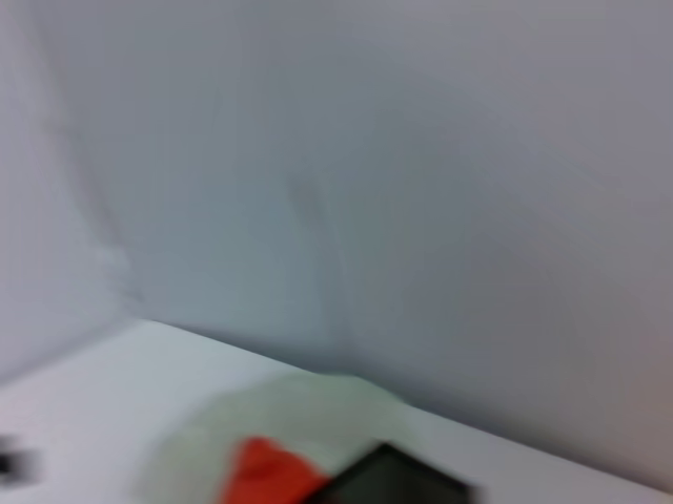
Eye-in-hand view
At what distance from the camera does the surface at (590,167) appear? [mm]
Looks like 415 mm.
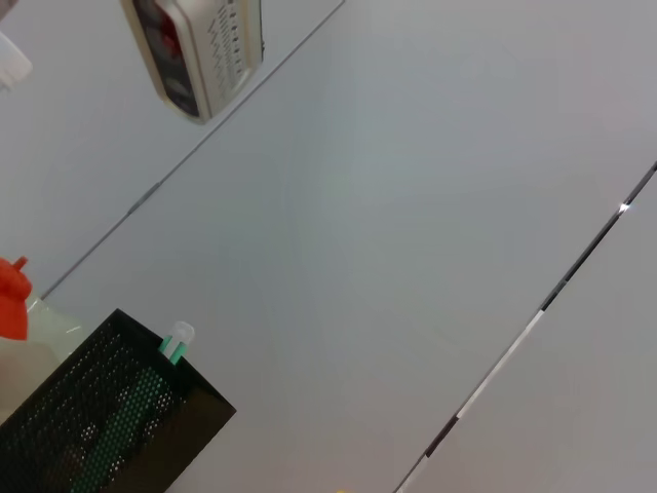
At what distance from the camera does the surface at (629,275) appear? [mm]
Looks like 561 mm.
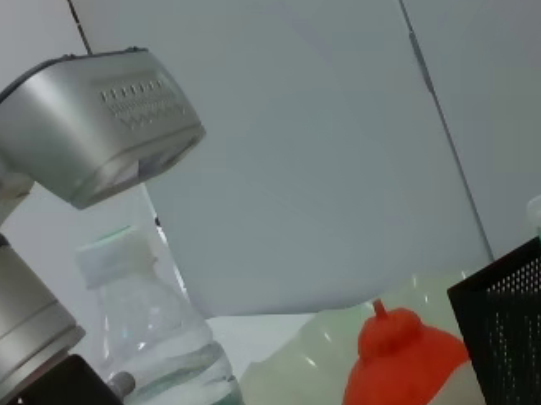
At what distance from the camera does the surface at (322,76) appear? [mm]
Looks like 802 mm.
